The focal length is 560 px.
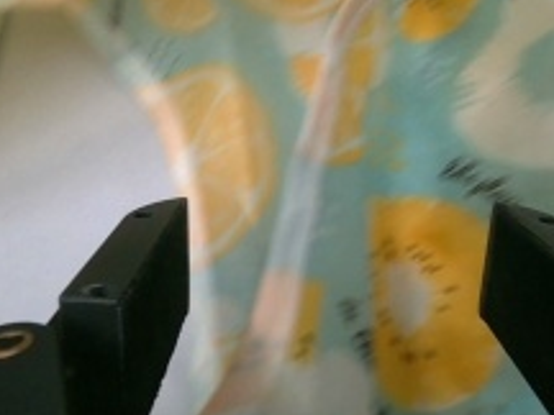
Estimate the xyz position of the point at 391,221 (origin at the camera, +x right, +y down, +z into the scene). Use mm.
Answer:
(24, 3, 118)

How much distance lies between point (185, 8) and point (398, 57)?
0.063 m

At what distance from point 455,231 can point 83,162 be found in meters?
0.094

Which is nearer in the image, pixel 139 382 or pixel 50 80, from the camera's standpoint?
pixel 139 382

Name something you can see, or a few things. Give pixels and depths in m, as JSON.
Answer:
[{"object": "orange-print cloth", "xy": [534, 83], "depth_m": 0.128}]

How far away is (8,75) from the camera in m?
0.159

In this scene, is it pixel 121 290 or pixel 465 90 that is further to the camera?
pixel 465 90

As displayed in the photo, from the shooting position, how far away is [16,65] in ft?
0.524

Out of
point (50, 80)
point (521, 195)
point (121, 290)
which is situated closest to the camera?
point (121, 290)

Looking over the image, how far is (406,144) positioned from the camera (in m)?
0.126

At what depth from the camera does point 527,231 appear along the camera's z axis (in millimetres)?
85

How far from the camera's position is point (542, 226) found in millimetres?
86

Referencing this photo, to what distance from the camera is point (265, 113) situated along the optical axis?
135 mm

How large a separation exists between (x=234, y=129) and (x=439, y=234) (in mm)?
54

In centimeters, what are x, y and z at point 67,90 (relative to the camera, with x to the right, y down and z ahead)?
(-5.8, -3.3, 15.5)

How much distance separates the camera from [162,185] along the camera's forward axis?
0.431ft

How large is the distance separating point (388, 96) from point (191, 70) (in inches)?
2.15

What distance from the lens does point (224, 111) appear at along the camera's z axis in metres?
0.138
